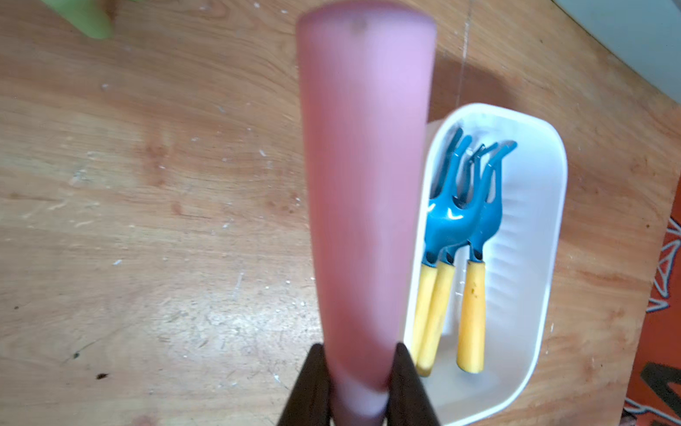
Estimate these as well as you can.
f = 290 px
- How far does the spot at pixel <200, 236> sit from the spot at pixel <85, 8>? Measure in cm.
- The distance is about 12.9 centimeters.
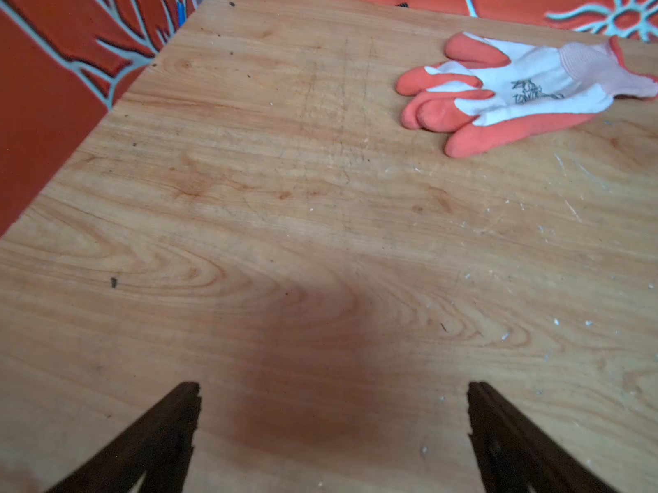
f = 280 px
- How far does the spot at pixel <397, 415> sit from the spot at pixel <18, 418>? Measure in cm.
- The distance is about 19.6 centimeters.
